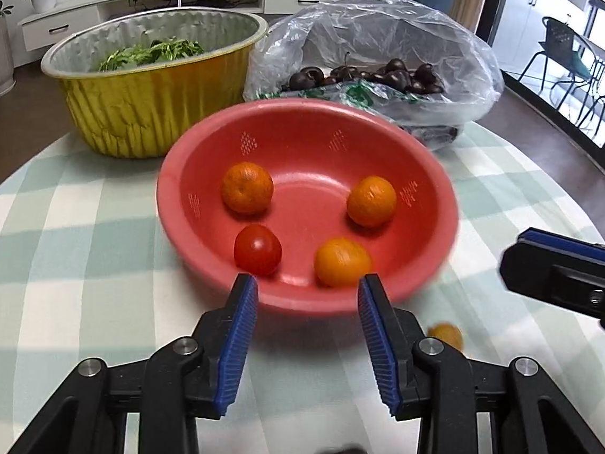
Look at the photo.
With respect to the image's vertical axis, is the red bowl at column 318, row 148 displaced down or up from the green-and-white checked cloth at column 65, row 268? up
Is the width of the big orange at column 371, row 204 under 5.7 centimeters? Yes
To get to the green-and-white checked cloth at column 65, row 268 in this view, which way must the red bowl at column 318, row 148 slide, left or right? left
From the viewpoint of the camera, is the green-and-white checked cloth at column 65, row 268 to the right or left of the big orange at column 371, row 204? left
camera-relative depth of the red bowl at column 318, row 148 versus the green-and-white checked cloth at column 65, row 268: closer or farther? farther
